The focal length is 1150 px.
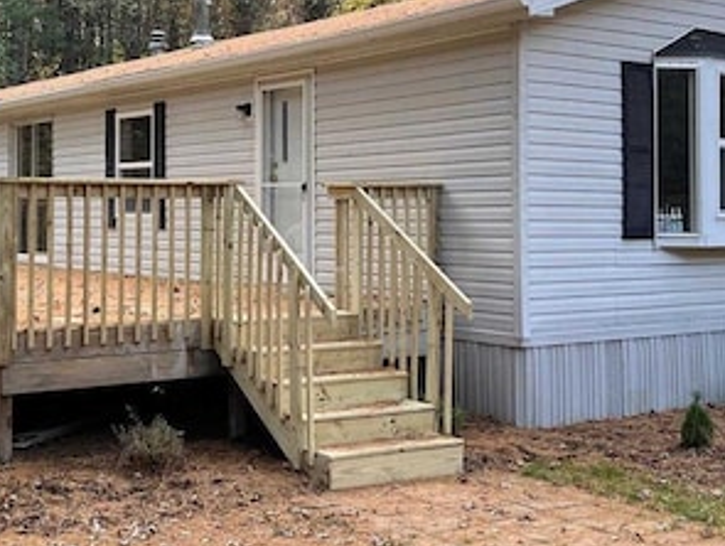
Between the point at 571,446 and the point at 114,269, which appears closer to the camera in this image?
the point at 571,446

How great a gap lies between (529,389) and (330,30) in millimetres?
3523

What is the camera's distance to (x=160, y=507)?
603 centimetres

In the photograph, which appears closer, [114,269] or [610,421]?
[610,421]

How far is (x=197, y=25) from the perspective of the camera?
16.1 m

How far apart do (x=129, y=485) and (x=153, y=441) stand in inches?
12.8

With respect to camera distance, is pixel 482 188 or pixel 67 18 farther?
pixel 67 18

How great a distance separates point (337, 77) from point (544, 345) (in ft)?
9.50

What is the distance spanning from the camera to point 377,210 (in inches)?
302

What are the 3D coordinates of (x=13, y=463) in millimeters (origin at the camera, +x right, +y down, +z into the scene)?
(-2087, 1135, 6858)

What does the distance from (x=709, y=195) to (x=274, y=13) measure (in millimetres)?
20374

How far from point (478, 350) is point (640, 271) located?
55.2 inches

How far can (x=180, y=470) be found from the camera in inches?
265

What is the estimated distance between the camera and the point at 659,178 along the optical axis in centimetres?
899

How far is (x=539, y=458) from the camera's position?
7.35 m

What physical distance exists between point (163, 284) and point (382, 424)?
178 inches

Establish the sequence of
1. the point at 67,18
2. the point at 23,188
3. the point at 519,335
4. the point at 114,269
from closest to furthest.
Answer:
the point at 23,188, the point at 519,335, the point at 114,269, the point at 67,18

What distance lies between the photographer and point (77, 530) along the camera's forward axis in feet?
18.3

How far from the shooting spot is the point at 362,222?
8.10 meters

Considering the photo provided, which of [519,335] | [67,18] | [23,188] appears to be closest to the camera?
[23,188]

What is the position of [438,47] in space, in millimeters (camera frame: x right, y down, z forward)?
(572, -1699, 8642)

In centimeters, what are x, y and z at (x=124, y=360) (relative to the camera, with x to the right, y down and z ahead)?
(-146, 53, 700)

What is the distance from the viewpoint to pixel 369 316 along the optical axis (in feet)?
25.8
